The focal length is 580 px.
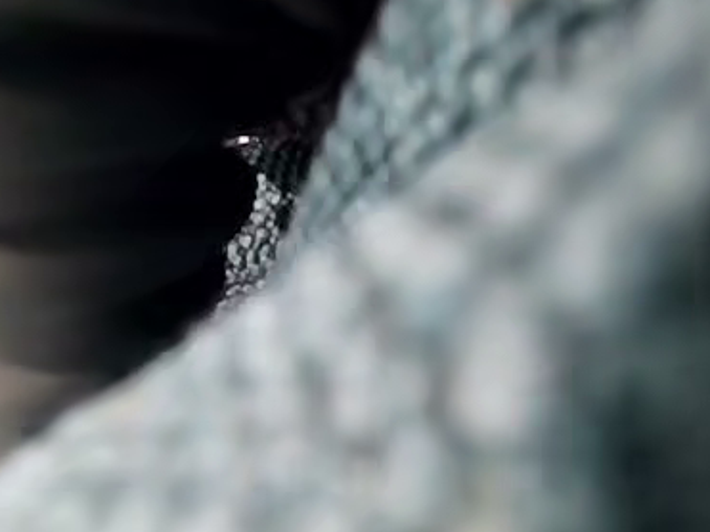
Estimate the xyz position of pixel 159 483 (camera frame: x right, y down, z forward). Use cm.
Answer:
(-1.0, 1.1, 2.8)

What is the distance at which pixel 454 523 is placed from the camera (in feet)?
0.13

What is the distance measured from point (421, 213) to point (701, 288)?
0.057 feet

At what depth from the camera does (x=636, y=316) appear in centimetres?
4.0

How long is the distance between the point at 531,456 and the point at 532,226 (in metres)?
0.02

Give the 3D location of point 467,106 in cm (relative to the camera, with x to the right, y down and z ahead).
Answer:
(0.8, -1.1, 4.3)

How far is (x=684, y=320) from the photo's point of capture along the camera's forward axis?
0.04 m

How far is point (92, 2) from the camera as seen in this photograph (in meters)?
0.09

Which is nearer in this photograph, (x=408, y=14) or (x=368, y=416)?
(x=368, y=416)

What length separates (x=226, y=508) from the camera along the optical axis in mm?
29

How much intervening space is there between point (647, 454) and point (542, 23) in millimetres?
29

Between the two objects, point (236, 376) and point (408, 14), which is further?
point (408, 14)

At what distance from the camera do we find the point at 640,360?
1.52 inches

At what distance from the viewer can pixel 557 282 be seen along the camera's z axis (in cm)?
2.8

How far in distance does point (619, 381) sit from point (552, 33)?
2.4 centimetres

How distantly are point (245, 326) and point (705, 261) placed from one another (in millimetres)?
28

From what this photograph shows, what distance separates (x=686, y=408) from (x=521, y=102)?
0.88 inches

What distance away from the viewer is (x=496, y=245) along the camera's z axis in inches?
1.20

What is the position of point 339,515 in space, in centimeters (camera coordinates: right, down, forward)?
(-0.1, 1.2, 2.7)

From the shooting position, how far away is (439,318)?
3.0 cm
